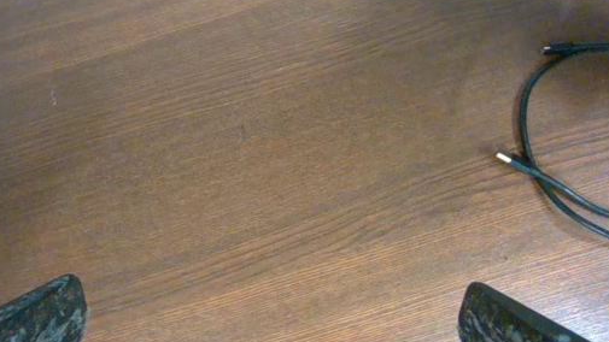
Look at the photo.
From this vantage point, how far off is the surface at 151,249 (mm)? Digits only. 368
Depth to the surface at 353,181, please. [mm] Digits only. 376
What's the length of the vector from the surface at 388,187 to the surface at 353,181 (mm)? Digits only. 33
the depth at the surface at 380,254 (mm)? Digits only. 358
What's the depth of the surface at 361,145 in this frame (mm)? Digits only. 385
